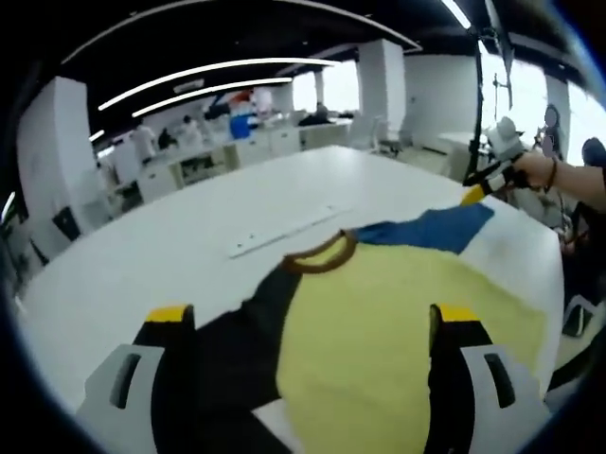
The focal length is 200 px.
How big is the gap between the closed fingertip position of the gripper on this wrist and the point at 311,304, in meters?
0.144

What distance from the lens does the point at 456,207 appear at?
0.433m

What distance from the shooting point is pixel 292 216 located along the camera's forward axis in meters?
0.469

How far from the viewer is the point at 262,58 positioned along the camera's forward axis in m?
3.720

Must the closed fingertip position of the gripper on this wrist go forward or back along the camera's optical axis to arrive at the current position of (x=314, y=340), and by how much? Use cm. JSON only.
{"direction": "forward", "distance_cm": 8.6}

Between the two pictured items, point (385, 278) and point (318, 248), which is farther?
point (318, 248)

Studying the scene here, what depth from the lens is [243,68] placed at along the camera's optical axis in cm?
437.4

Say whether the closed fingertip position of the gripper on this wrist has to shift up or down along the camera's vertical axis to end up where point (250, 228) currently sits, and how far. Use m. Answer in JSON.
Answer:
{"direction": "up", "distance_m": 0.037}

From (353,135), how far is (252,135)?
1.267m

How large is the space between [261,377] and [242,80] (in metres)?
7.162

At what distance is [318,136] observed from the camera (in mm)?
2778

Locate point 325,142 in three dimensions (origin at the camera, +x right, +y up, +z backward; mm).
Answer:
(226, 1196, -2851)

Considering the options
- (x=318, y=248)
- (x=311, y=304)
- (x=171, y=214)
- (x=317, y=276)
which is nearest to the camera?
(x=311, y=304)

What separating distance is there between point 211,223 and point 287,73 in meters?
7.011

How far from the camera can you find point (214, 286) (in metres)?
0.297

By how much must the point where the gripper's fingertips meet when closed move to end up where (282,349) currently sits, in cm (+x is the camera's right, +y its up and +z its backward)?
(-3.0, -9.9, -7.7)

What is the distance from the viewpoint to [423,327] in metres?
0.199

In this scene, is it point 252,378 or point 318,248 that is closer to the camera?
point 252,378

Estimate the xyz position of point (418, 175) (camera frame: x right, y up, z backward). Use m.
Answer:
(0.389, 0.169, -0.640)

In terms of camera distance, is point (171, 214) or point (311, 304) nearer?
point (311, 304)

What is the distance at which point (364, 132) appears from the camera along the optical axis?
2.391 metres

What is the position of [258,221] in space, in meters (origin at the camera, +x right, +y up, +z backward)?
(-0.122, 0.001, -0.460)

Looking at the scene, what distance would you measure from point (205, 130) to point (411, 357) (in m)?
2.431

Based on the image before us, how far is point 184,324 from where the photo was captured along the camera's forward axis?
2.85 inches

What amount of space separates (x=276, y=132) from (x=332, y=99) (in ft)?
13.008

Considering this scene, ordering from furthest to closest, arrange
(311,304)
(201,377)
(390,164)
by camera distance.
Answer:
(390,164), (311,304), (201,377)

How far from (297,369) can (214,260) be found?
0.259 meters
